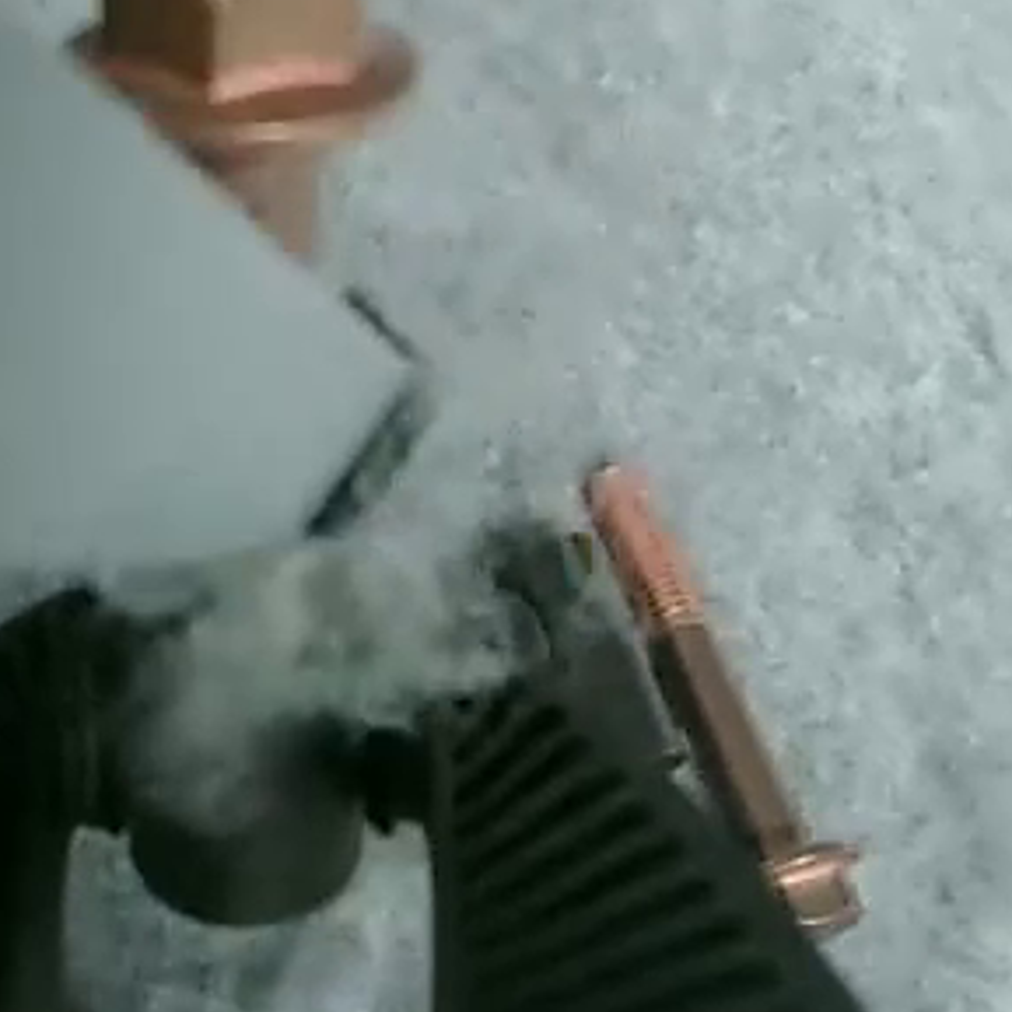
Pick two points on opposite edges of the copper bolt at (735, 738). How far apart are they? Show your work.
True size ~ 7.2 cm
Endpoints: (589, 479), (842, 927)
Size in the image = sqrt((842 - 589)**2 + (927 - 479)**2) = 515 px
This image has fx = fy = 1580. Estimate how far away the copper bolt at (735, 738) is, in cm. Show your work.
Distance = focal length * true size / size in the image = 1580 * 7.2 / 515 = 22.1 cm
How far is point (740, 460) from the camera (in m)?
0.270
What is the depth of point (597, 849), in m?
0.096
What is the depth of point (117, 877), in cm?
18.4
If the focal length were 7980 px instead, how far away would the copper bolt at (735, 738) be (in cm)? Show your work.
Distance = focal length * true size / size in the image = 7980 * 7.2 / 515 = 111.6 cm
